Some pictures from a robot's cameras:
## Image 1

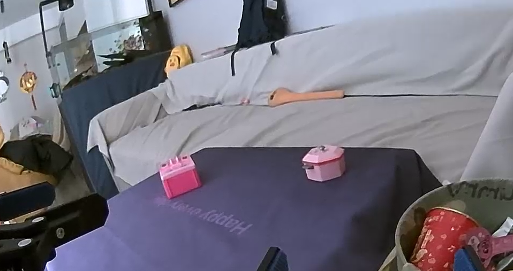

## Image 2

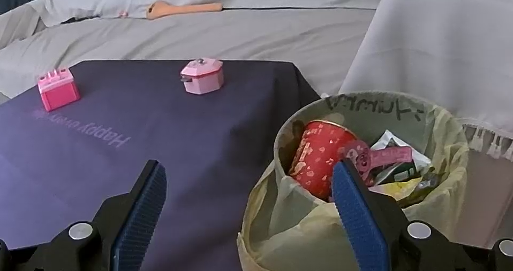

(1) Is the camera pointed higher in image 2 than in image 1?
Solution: no
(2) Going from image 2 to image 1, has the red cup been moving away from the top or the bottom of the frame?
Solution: the top
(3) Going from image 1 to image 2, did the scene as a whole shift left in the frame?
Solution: yes
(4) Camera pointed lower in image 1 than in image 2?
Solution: no
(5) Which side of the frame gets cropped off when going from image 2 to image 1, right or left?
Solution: right
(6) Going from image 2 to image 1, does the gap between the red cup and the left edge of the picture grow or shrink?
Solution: grow
